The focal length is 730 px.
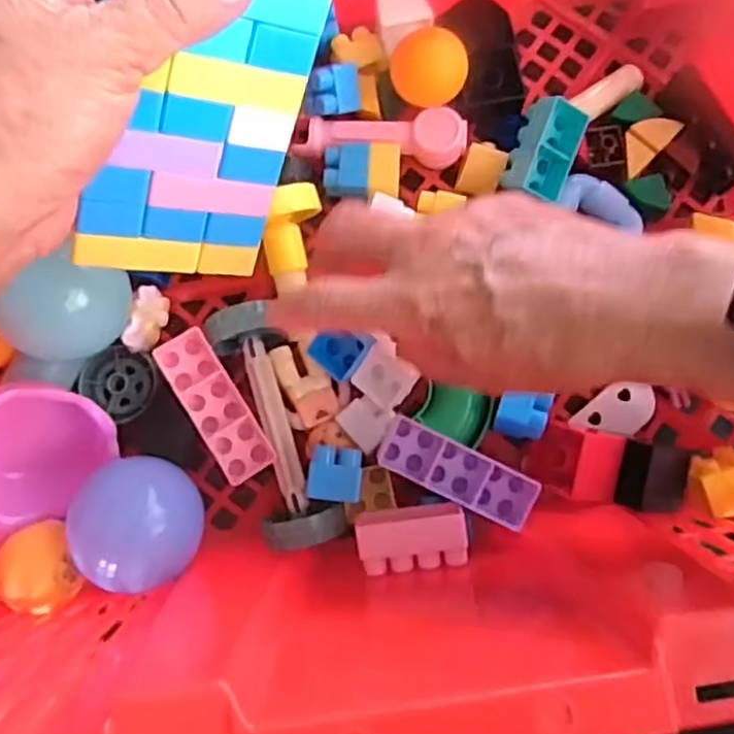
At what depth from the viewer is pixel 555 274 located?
0.800 ft

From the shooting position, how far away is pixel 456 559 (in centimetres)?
32.3

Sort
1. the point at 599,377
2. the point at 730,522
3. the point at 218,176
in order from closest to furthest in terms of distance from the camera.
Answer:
1. the point at 599,377
2. the point at 218,176
3. the point at 730,522

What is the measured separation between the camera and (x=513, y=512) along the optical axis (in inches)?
13.51

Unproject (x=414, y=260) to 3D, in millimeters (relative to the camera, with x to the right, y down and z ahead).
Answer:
(17, -38, 260)

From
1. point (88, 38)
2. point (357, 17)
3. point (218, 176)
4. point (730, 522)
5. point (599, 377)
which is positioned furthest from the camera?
point (357, 17)

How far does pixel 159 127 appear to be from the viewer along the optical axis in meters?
0.25

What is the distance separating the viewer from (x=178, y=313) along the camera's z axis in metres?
0.37

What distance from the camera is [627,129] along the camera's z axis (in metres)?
0.37

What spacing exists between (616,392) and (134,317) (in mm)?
236

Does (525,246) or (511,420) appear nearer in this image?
(525,246)

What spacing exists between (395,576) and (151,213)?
183mm

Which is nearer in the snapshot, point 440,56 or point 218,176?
point 218,176

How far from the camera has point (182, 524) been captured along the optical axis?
32.8 cm

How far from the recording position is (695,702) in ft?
0.69

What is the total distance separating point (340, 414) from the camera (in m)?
0.35

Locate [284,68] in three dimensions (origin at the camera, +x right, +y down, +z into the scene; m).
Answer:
(-0.029, -0.104, 0.249)

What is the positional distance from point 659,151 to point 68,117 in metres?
0.29

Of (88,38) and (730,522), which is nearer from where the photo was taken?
(88,38)

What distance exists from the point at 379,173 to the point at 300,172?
1.63 inches

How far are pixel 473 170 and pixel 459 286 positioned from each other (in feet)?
0.46

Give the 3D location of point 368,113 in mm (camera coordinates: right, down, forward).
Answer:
(1, -130, 369)

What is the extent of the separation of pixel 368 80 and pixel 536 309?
0.610 ft
